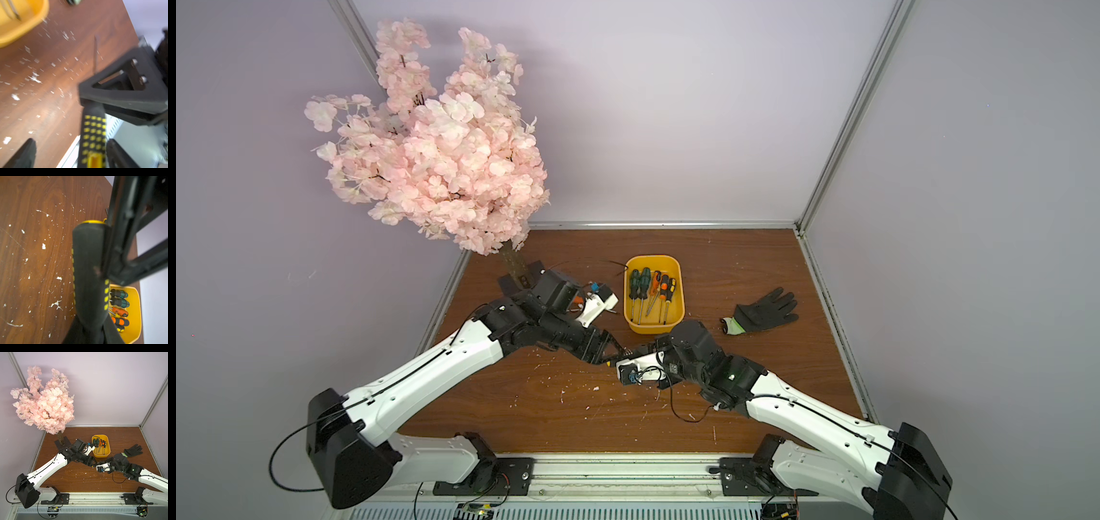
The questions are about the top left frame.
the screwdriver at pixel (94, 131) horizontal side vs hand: Right.
